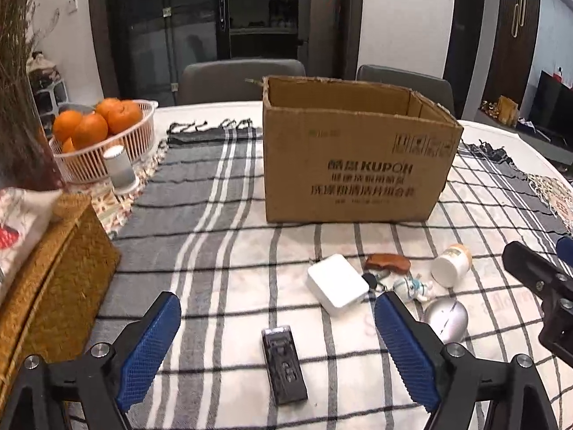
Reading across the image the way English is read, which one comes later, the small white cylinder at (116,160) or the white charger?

the white charger

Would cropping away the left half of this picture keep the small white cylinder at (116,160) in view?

no

